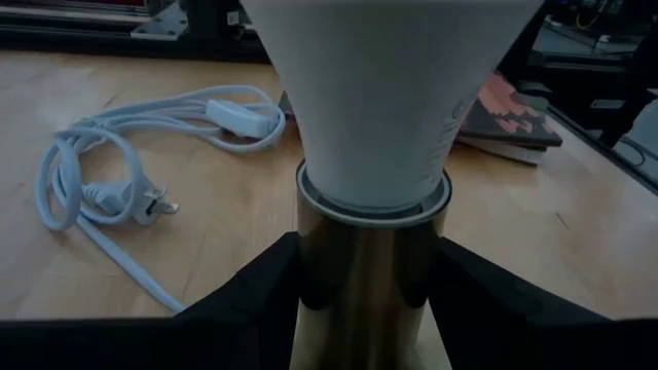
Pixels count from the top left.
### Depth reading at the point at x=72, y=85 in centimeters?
I'd estimate 29.9 centimeters.

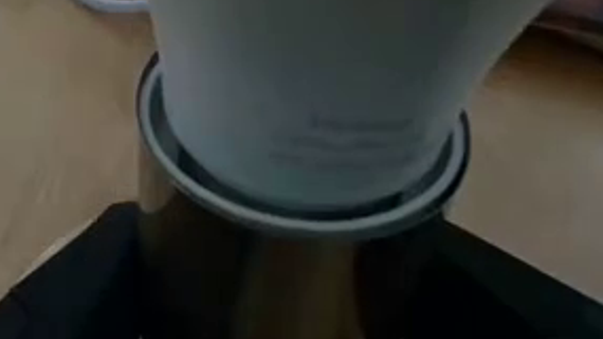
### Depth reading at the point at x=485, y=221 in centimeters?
I'd estimate 19.3 centimeters.

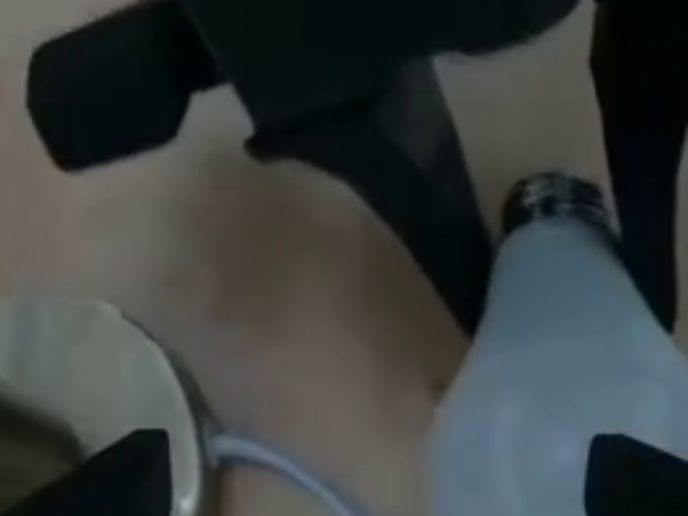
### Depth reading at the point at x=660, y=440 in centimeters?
I'd estimate 16.2 centimeters.

